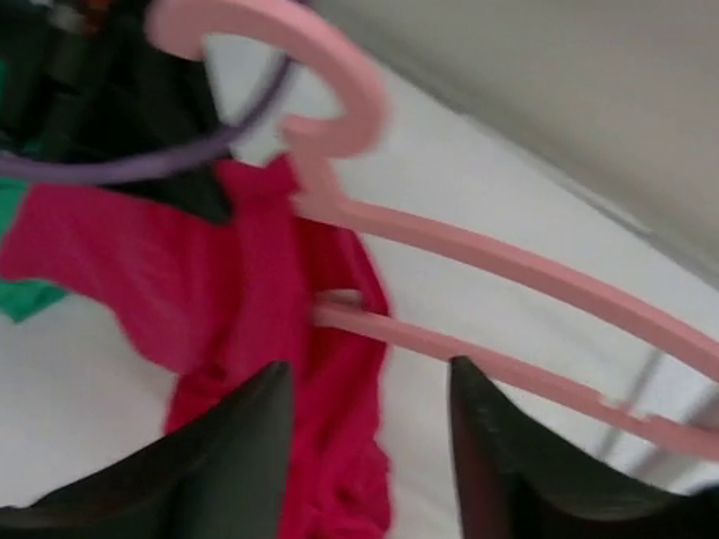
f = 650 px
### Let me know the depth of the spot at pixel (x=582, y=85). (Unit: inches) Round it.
24 in

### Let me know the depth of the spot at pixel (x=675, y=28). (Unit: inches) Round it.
20 in

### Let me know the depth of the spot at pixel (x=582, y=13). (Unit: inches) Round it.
22 in

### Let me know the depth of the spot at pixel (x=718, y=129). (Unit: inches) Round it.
21 in

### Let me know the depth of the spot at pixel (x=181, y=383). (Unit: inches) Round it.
19 in

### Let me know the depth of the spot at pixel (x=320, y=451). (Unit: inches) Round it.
15 in

